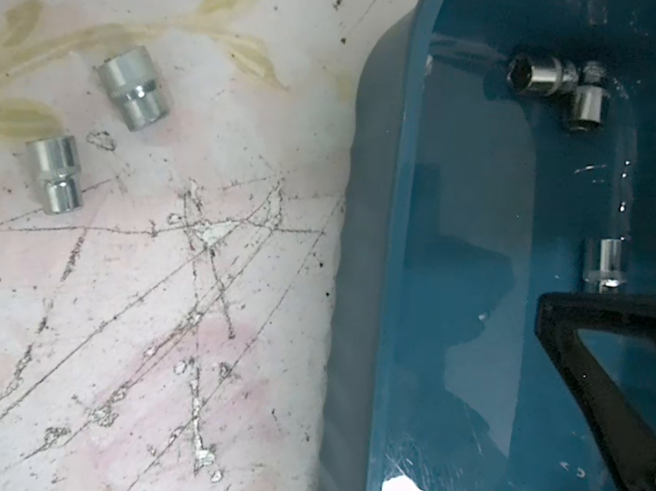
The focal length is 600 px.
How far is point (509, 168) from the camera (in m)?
0.260
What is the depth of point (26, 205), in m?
0.204
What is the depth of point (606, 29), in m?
0.244
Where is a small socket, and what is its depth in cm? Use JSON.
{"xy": [53, 160], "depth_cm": 19.3}
